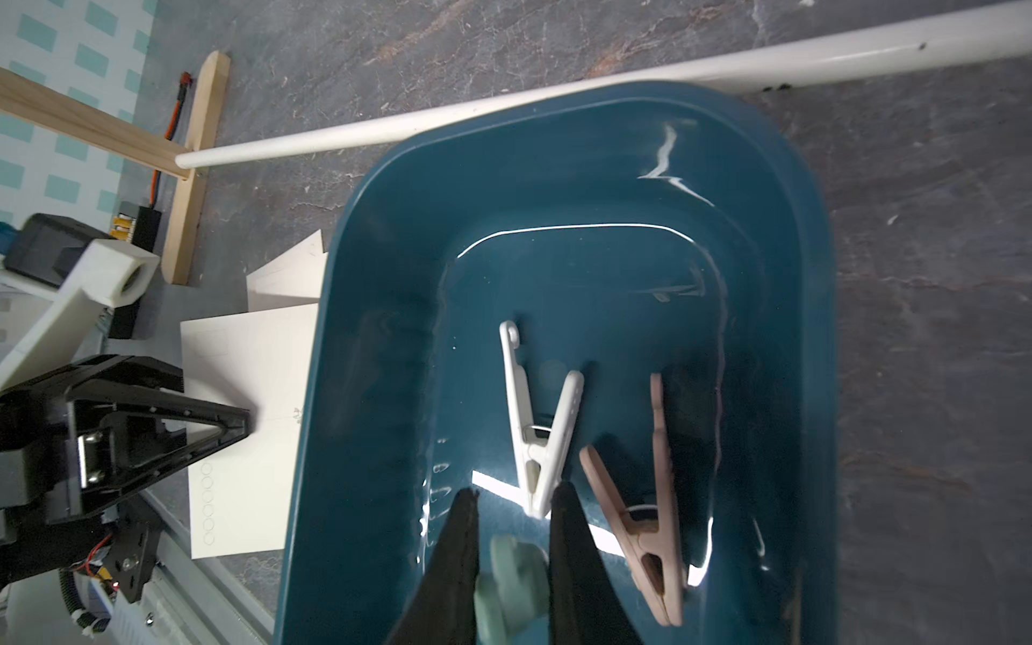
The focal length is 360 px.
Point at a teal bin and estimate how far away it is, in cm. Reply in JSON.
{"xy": [618, 218], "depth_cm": 15.8}
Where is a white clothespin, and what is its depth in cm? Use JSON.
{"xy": [539, 453], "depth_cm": 15.6}
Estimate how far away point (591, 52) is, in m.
0.18
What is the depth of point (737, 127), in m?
0.09
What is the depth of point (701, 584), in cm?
13.1
